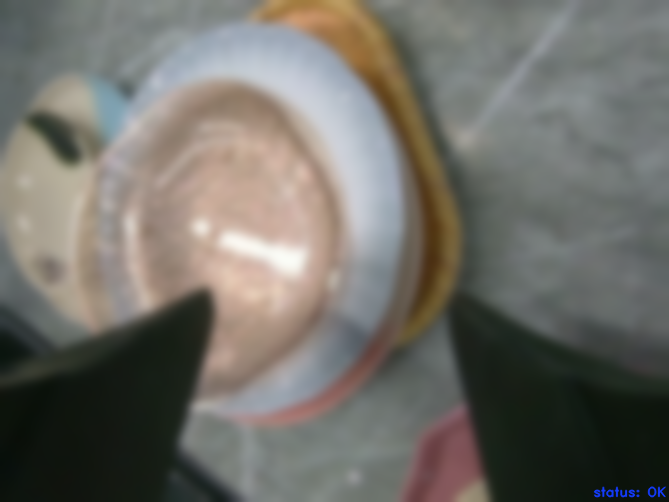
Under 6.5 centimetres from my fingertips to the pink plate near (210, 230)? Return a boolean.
false
